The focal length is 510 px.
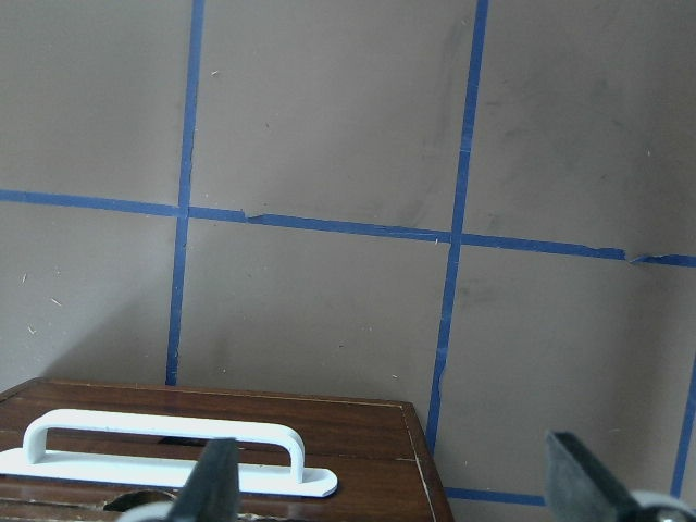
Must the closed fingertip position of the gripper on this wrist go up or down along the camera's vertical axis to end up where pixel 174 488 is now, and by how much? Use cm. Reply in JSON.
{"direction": "down", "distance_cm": 7.3}

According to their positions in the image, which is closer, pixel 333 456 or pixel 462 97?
pixel 333 456

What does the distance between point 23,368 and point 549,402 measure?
0.485 m

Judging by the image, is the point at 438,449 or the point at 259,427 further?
the point at 438,449

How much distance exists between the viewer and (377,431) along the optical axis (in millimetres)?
396

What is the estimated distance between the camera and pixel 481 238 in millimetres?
449

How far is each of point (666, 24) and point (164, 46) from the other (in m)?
0.431

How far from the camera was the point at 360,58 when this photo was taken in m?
0.434

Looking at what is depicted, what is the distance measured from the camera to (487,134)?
440 millimetres

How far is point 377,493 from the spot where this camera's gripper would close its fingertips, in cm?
16.7

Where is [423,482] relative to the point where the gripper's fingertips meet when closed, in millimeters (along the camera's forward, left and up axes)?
(160, -35, -81)

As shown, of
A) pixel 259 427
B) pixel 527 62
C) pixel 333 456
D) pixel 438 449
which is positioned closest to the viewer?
pixel 259 427

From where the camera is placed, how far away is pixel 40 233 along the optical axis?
1.478 ft

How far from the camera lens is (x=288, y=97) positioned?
0.438m

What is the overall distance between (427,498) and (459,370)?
0.172 metres

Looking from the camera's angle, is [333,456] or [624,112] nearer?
[333,456]

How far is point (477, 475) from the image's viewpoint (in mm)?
470

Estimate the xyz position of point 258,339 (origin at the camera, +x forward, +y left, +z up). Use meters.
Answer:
(0.459, 0.083, -0.070)

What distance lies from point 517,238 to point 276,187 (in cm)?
21.8

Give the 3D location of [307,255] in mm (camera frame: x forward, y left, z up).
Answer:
(451, 38, 7)

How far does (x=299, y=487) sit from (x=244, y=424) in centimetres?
4.9

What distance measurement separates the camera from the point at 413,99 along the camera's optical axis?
438mm

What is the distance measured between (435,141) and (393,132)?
1.50 inches

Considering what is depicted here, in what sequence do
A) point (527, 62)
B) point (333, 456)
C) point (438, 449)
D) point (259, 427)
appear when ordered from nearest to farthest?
point (259, 427) < point (333, 456) < point (527, 62) < point (438, 449)

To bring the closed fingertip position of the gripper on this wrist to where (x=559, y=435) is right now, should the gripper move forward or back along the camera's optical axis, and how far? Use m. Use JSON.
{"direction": "back", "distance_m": 0.020}

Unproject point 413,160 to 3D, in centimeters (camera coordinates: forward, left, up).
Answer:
(44.3, -5.6, 9.0)

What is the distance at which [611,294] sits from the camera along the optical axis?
1.488 feet
